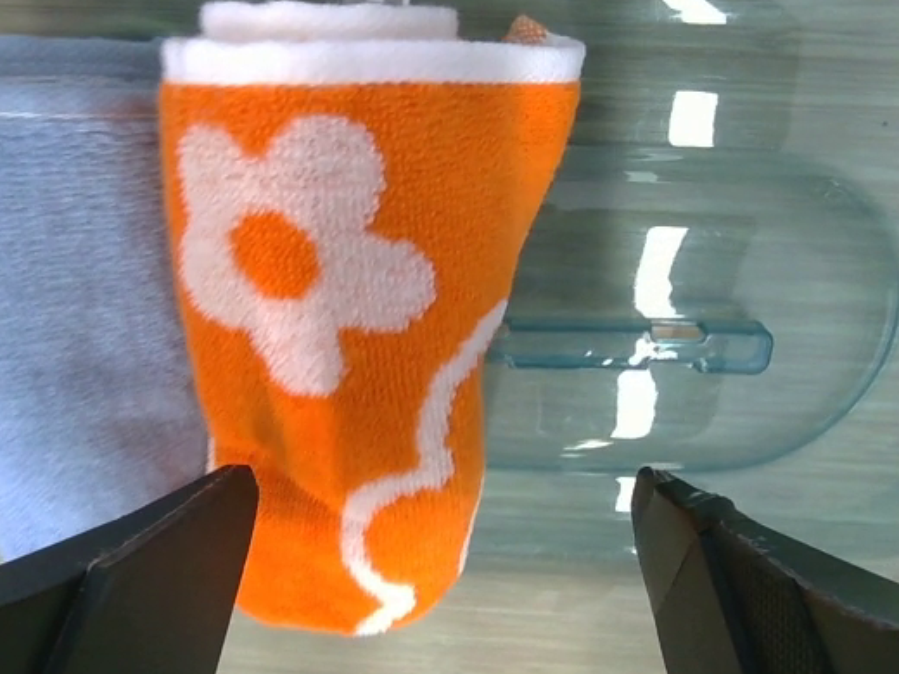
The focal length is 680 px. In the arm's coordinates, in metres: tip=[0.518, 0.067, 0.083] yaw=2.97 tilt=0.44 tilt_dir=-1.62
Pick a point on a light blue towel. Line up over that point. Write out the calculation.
Light blue towel: pixel (40, 339)
Spot straight below the gripper: (439, 476)
Error right in the image ~ -0.083 m
Error up in the image ~ 0.031 m
Image right, in the arm's axes = (cos(yaw), sin(yaw)) = (cos(2.97), sin(2.97)) = (-0.985, 0.171)
Image up, in the arm's axes = (-sin(yaw), cos(yaw)) = (-0.171, -0.985)
Move = error right * image right + error up * image up = -0.083 * (-0.985, 0.171) + 0.031 * (-0.171, -0.985) = (0.076, -0.045) m
Goal = tip + move = (0.518, 0.067) + (0.076, -0.045) = (0.594, 0.022) m
Distance to move = sqrt(0.076**2 + (-0.045)**2) = 0.088 m
Lined up already (within 0.02 m)? 0.088 >= 0.02, so no
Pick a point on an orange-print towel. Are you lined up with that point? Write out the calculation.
Orange-print towel: pixel (358, 158)
Spot straight below the gripper: (439, 476)
Error right in the image ~ -0.013 m
Error up in the image ~ 0.068 m
Image right, in the arm's axes = (cos(yaw), sin(yaw)) = (cos(2.97), sin(2.97)) = (-0.985, 0.171)
Image up, in the arm's axes = (-sin(yaw), cos(yaw)) = (-0.171, -0.985)
Move = error right * image right + error up * image up = -0.013 * (-0.985, 0.171) + 0.068 * (-0.171, -0.985) = (0.001, -0.069) m
Goal = tip + move = (0.518, 0.067) + (0.001, -0.069) = (0.519, -0.002) m
Distance to move = sqrt(0.001**2 + (-0.069)**2) = 0.069 m
Lined up (within 0.02 m)? 0.069 >= 0.02, so no
